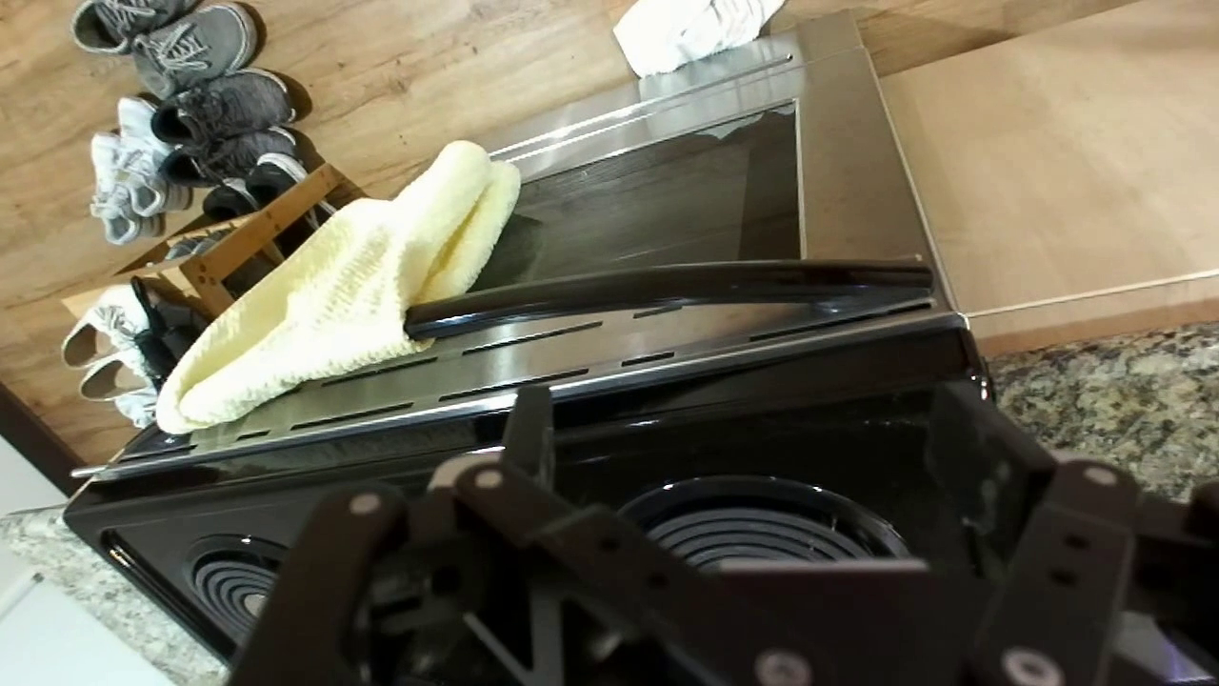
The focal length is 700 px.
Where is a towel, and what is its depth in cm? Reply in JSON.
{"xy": [395, 253], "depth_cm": 57.7}
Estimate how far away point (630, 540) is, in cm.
9.3
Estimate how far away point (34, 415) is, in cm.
224.3
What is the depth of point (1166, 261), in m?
0.51
